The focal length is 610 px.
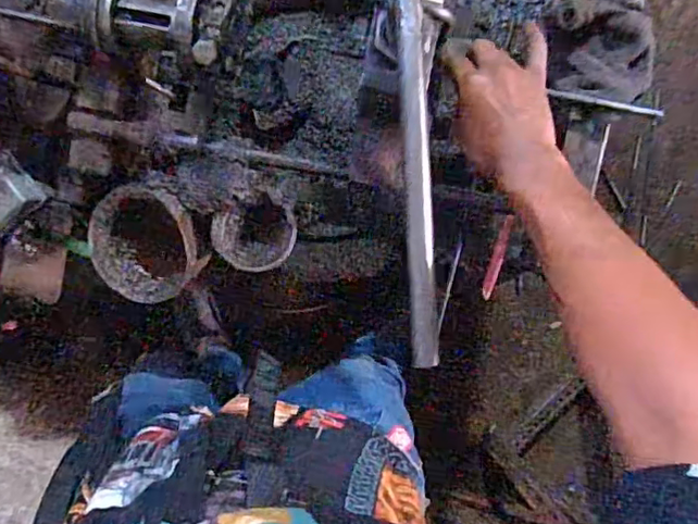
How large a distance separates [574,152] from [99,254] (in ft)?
1.65

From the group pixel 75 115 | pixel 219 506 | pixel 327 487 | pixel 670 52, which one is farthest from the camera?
pixel 670 52

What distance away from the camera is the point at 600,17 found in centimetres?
55.8

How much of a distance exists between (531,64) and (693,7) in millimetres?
1012

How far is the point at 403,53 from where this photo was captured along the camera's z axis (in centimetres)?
39.7

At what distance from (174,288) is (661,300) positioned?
50.4 centimetres

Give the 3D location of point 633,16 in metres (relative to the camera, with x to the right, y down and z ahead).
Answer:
(0.254, -0.219, 0.547)

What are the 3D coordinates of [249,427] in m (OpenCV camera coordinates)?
(-0.077, 0.128, 0.473)

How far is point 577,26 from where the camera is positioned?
567 millimetres

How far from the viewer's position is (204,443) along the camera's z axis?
45.5 cm

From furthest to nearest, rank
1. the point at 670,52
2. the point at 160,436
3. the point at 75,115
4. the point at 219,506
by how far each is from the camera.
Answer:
1. the point at 670,52
2. the point at 75,115
3. the point at 160,436
4. the point at 219,506

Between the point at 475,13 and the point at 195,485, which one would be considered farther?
the point at 475,13

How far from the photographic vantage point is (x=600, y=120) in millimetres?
574

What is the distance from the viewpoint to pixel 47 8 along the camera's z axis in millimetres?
562

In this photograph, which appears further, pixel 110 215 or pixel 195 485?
pixel 110 215

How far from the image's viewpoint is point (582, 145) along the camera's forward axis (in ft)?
1.93

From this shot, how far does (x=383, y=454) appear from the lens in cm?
52.0

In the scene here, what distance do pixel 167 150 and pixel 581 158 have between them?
1.343ft

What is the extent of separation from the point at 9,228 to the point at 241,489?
49.3 centimetres

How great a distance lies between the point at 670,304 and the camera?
1.182ft

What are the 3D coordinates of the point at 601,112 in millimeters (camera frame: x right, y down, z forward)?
(236, -139, 572)

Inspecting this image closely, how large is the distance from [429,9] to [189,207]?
316mm

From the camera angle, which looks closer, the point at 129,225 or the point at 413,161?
the point at 413,161
